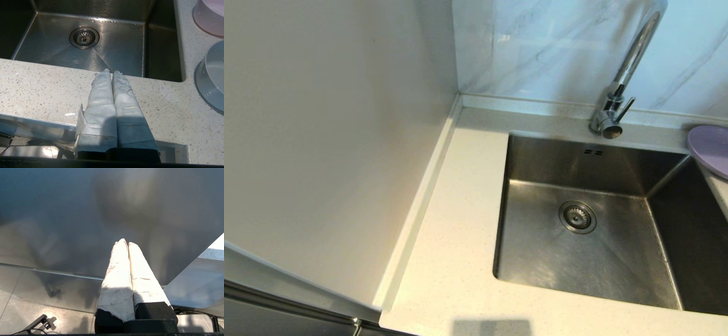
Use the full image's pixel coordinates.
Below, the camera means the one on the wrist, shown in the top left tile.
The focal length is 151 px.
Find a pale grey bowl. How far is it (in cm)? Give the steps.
Position in the image: (223, 74)
Edge pixels: (219, 41), (219, 109)
Size in the image = 109 - 41 = 68 px
True size ≈ 10.2 cm
Depth = focal length × true size / size in the image = 151 × 10.2 / 68 = 22.6 cm
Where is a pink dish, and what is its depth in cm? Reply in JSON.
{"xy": [218, 17], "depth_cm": 26.1}
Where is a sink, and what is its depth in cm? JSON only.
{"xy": [114, 53], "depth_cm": 53.2}
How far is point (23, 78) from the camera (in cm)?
24.9
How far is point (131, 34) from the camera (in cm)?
57.7
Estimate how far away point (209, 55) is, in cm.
23.4
